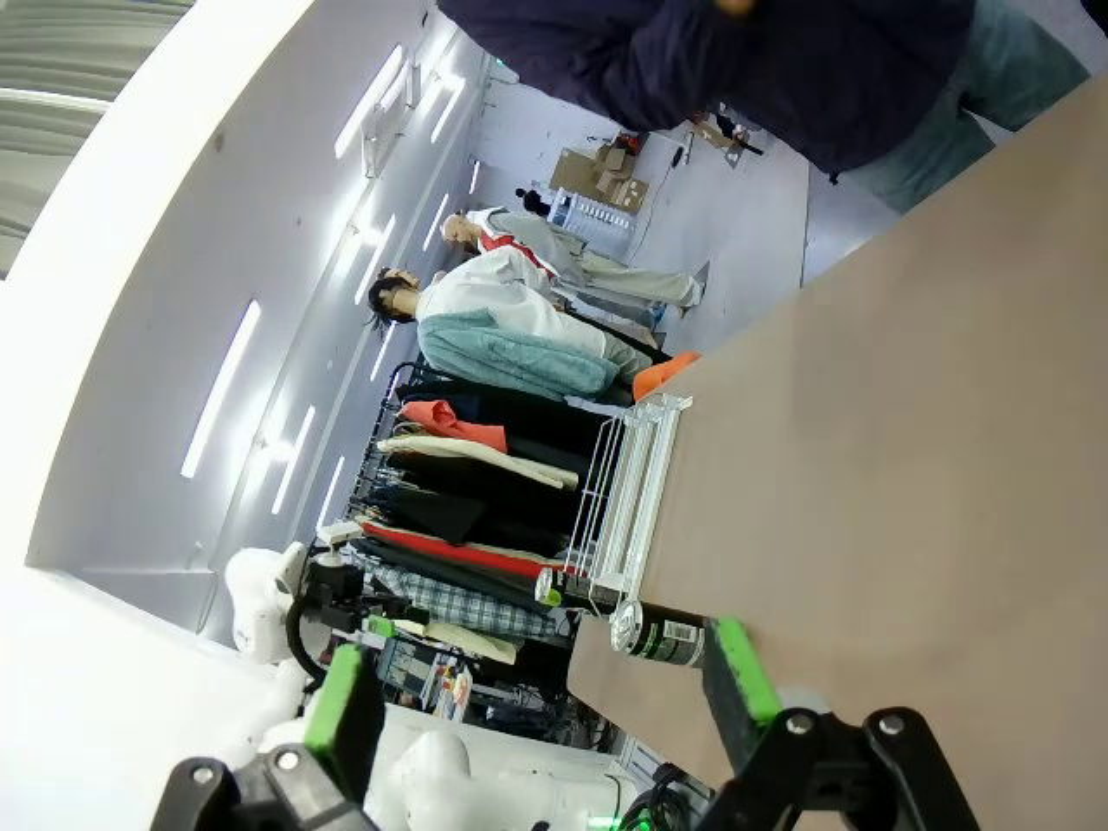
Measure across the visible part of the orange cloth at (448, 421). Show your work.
Real size ≈ 34.5 cm
Edge pixels: (407, 403), (505, 447)
Size in pixels = √((505 - 407)² + (447 - 403)²) = 107 px
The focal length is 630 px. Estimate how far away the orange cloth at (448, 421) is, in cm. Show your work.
Depth = focal length · real size / size in pixels = 630 · 34.5 / 107 = 203.1 cm
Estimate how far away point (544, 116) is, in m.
5.317
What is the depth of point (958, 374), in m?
0.432
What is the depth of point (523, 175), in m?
5.700
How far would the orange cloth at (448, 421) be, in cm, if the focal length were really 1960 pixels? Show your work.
Depth = focal length · real size / size in pixels = 1960 · 34.5 / 107 = 632.0 cm
